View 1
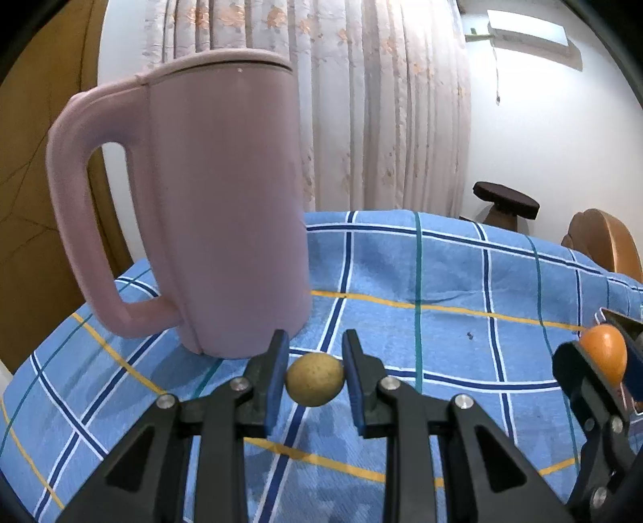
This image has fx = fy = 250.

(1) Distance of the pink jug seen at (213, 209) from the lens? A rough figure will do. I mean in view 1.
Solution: Approximately 124 millimeters.
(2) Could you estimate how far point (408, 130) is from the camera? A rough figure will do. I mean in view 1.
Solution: Somewhere near 1157 millimeters.
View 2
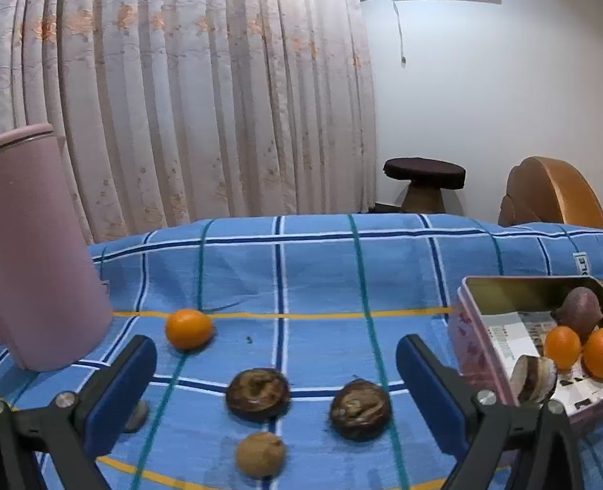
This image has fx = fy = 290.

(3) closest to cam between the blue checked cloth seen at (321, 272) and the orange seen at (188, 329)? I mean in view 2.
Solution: The closer one is the orange.
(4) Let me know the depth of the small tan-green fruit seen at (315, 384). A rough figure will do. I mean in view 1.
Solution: Roughly 97 millimeters.
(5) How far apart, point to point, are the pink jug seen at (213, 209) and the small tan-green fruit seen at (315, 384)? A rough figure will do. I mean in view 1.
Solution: Somewhere around 104 millimeters.
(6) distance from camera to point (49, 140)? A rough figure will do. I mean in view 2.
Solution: Estimated at 163 millimeters.
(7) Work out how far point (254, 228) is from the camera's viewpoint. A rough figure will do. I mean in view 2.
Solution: 297 millimeters.
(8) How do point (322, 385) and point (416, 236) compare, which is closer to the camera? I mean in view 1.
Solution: Point (322, 385) sits closer.
